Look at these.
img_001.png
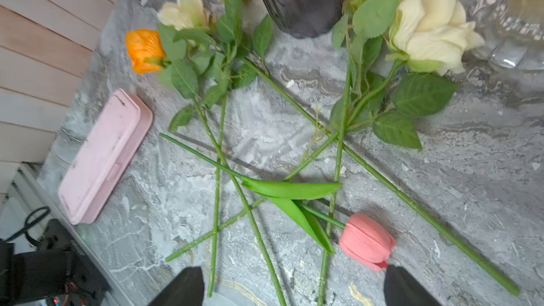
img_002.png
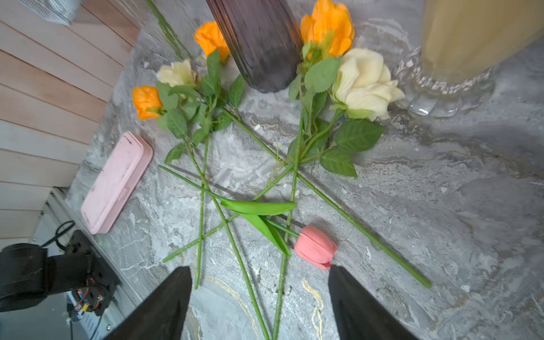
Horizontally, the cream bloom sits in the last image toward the right.
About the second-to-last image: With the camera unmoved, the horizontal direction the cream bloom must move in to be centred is left.
